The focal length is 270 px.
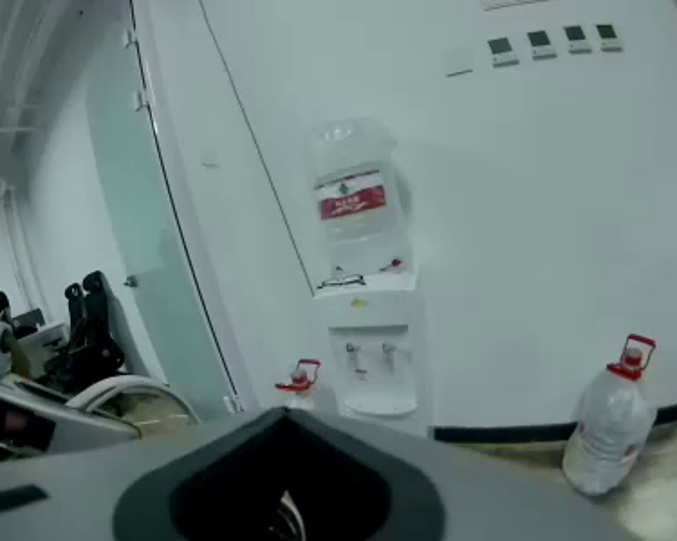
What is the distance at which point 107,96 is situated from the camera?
0.938 m

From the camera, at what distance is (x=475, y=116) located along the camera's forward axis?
29.42 inches

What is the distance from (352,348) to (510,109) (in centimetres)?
87.0

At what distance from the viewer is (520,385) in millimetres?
879

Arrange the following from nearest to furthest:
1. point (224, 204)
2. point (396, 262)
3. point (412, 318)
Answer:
point (412, 318)
point (396, 262)
point (224, 204)

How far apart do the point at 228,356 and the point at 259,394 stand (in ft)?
0.789

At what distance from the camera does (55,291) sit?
78.56 inches

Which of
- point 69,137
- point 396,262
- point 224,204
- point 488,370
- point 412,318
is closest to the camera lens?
point 412,318

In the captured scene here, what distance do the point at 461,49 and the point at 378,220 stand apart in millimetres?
631

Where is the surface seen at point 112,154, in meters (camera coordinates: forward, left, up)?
(1.028, 1.099, 0.598)

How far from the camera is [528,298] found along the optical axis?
81.7cm

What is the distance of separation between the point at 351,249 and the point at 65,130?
7.622 feet

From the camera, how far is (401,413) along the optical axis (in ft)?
2.474

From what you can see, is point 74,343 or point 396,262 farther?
point 74,343

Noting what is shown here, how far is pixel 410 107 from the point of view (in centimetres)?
79.9

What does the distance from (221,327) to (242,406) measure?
1.118 feet

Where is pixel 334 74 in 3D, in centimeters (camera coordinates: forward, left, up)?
(83.4, -0.3, 67.6)

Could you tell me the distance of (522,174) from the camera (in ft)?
2.442

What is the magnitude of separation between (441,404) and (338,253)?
2.438 ft

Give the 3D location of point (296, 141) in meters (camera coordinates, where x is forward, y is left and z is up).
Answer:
(0.926, 0.142, 0.468)

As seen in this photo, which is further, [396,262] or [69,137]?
[69,137]

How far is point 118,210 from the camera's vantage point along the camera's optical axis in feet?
3.728

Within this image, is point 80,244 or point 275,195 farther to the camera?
point 80,244
